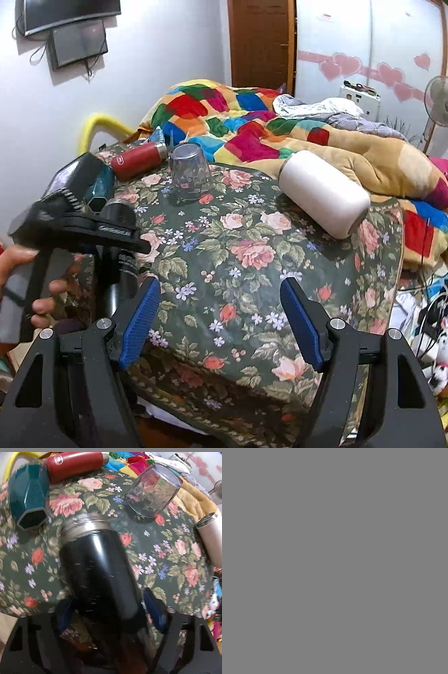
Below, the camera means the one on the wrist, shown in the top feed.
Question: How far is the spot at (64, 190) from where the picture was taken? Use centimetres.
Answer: It's roughly 15.1 cm from the lens.

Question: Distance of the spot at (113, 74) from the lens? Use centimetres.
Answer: Close to 108.4 cm.

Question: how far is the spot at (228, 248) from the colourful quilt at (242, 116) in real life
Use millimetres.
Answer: 751 mm or so.

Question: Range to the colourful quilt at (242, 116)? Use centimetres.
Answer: The colourful quilt at (242, 116) sits about 84.8 cm away.

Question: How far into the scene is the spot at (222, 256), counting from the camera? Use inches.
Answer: Roughly 11.3 in from the viewpoint.

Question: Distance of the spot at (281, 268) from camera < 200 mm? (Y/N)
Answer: N

